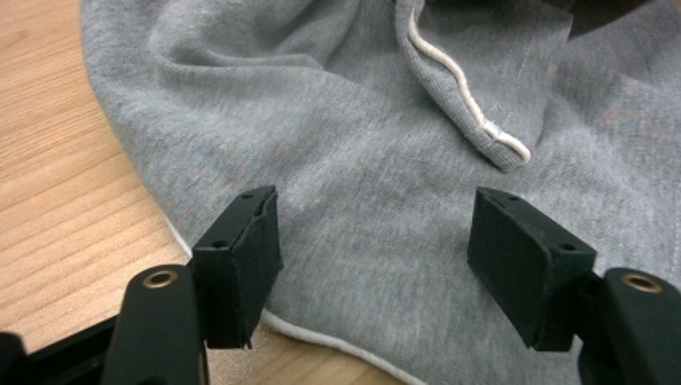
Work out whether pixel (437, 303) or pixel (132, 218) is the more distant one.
pixel (132, 218)
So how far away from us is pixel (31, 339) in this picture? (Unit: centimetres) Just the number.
9.7
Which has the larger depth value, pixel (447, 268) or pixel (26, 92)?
pixel (26, 92)
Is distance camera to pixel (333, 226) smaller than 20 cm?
yep
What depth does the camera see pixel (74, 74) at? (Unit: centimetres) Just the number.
15.4
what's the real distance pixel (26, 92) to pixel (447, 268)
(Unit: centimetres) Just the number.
18.4
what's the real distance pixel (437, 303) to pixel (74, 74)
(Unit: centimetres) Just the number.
17.7
